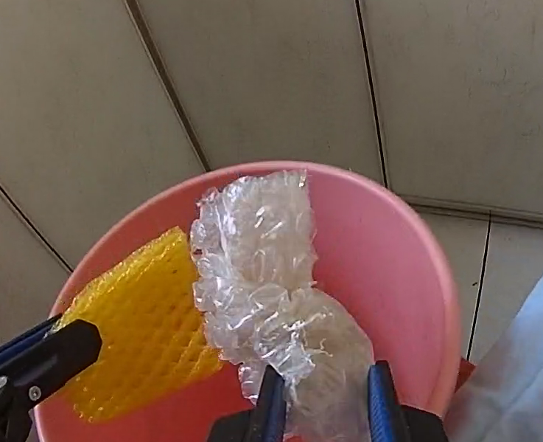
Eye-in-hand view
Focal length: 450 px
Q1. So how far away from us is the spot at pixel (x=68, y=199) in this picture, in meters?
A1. 0.649 meters

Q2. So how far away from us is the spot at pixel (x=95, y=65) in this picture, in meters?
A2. 0.656 meters

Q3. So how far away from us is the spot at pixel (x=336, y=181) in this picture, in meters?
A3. 0.255 meters

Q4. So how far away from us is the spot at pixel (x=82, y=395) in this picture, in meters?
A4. 0.167 meters

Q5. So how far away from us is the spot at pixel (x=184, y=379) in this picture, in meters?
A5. 0.175 meters

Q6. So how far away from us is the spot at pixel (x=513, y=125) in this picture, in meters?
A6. 0.585 meters

